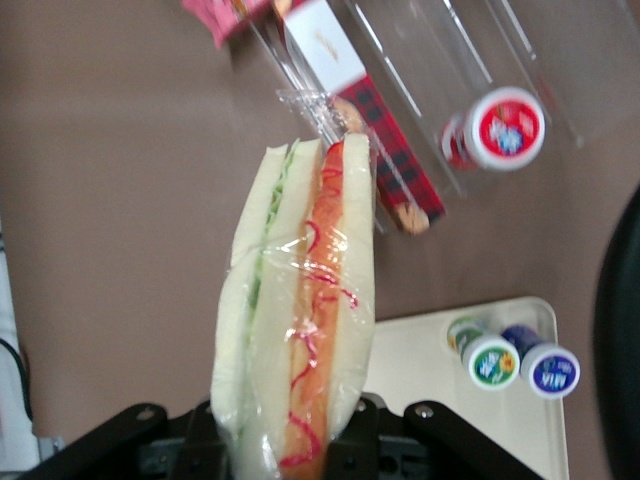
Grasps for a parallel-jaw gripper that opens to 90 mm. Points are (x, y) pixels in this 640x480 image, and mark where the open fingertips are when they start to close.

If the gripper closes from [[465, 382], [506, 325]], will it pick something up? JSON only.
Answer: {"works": true}

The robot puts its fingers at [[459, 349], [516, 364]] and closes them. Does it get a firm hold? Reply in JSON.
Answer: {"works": false, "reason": "blocked"}

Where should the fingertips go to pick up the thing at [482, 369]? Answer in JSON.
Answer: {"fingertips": [[456, 374], [509, 330]]}

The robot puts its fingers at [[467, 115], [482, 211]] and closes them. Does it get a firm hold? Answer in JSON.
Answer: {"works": false, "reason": "finger_hits_object"}

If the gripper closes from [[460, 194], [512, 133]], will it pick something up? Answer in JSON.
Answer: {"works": false, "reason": "finger_hits_object"}

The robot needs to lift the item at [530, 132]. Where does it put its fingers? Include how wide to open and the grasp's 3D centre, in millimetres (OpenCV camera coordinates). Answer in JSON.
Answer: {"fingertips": [[480, 84], [501, 181]], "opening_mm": 79, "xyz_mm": [134, -86, 309]}

